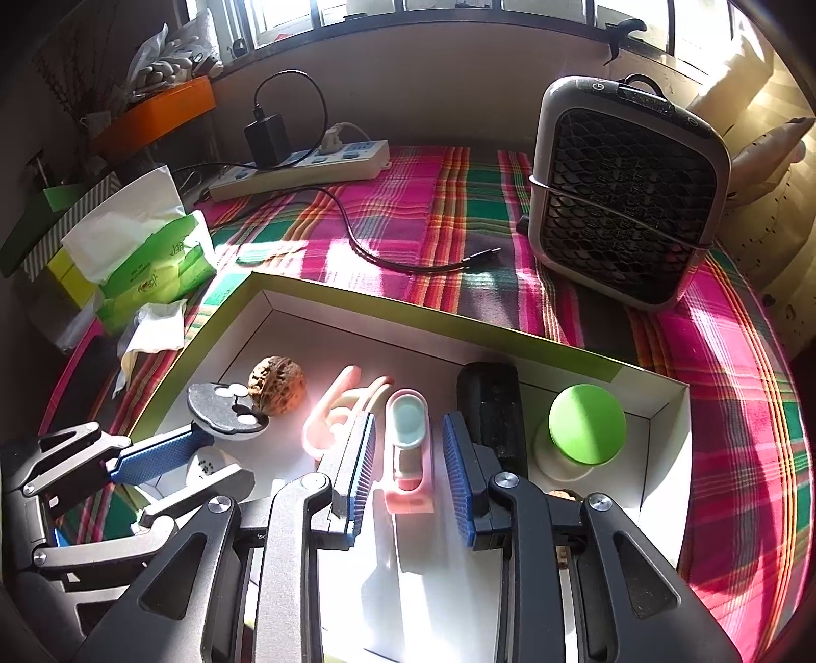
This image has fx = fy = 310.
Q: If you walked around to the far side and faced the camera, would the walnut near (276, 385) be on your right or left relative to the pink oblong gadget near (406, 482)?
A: Right
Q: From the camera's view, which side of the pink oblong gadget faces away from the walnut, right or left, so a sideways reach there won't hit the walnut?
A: Right
